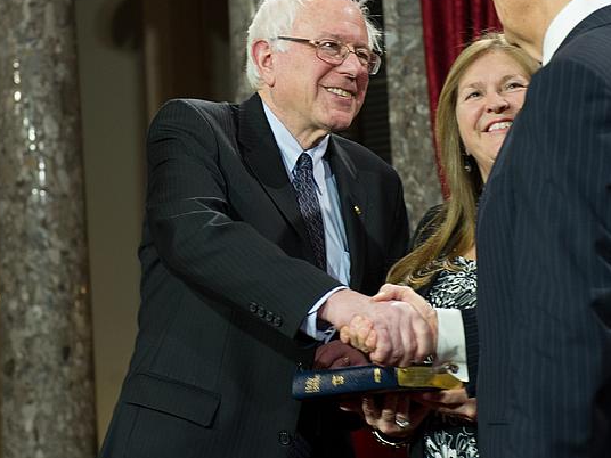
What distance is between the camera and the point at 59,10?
8.92 m

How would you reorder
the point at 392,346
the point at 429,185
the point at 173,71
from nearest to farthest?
1. the point at 392,346
2. the point at 429,185
3. the point at 173,71

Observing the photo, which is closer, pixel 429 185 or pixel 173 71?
pixel 429 185

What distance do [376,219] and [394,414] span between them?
595mm

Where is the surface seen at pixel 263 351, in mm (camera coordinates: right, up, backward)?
(-79, -232, -3114)

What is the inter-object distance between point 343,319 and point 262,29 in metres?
0.78

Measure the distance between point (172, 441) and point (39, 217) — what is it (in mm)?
5788

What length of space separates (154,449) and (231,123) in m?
0.69

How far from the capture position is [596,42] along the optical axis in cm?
223

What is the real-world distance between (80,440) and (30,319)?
0.70m

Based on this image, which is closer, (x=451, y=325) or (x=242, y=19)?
(x=451, y=325)

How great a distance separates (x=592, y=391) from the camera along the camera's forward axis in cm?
208

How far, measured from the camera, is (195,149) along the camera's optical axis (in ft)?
10.5

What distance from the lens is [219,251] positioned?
2.99 meters

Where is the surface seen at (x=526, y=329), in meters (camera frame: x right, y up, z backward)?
(0.29, -0.13, -2.14)

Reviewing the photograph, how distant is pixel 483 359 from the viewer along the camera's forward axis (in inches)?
89.1

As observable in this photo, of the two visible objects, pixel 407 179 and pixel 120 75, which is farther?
pixel 120 75

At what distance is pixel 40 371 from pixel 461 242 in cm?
562

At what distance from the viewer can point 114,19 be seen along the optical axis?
43.6 ft

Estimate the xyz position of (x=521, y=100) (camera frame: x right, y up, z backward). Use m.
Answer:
(0.45, 0.27, -3.42)

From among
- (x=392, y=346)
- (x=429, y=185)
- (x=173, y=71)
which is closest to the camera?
(x=392, y=346)

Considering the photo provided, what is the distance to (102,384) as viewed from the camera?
13.2m

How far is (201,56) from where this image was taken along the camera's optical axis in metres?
12.9
